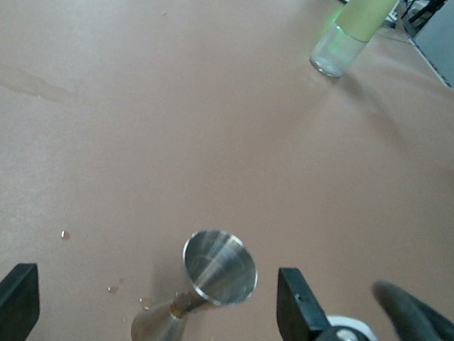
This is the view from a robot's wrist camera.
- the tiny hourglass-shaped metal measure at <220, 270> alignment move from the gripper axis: right by 34 mm, then down by 32 mm
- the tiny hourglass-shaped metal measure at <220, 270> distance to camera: 255 mm
